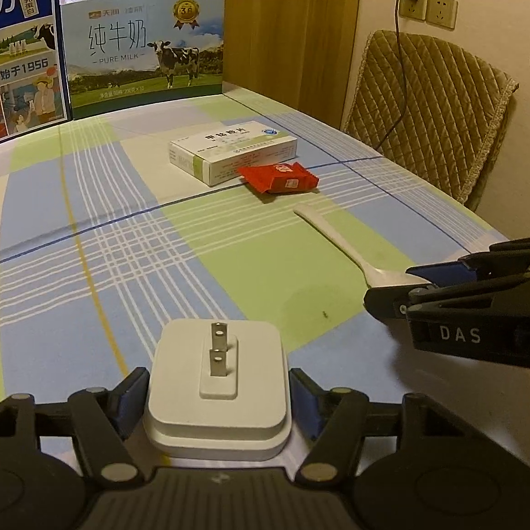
- the white plug adapter at (218,384) measured width (mm): 56
- deeper object, the small white box at (213,157) vs the white plug adapter at (218,384): small white box
- estimated depth of the white spoon (mm): 224
